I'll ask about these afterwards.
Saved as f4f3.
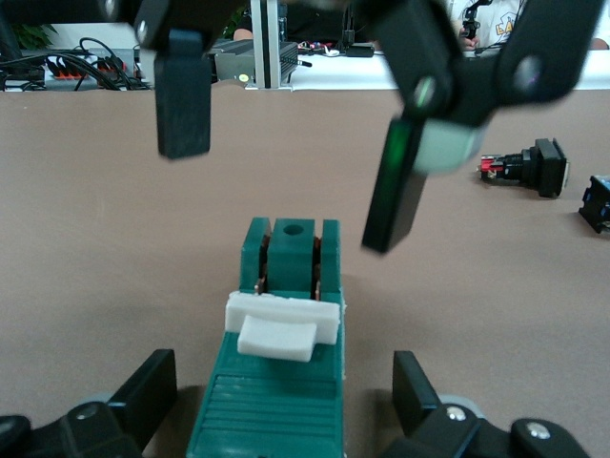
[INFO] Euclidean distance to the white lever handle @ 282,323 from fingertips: 5 centimeters.
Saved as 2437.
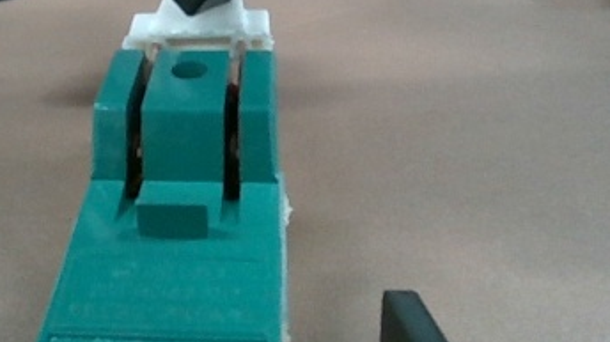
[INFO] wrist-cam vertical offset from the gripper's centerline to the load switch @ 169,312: Up: 2 centimeters.
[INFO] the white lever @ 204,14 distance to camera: 20 centimeters.
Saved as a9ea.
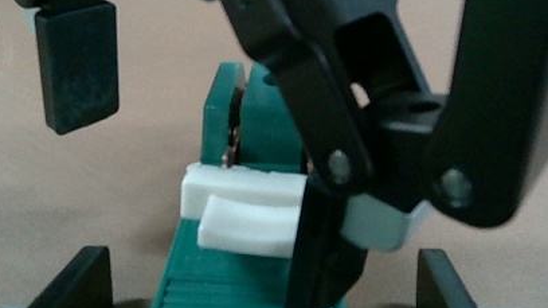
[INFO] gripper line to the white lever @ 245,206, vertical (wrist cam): Up: 4 centimeters.
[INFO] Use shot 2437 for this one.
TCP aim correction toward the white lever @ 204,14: Right: 0 centimeters, up: 8 centimeters.
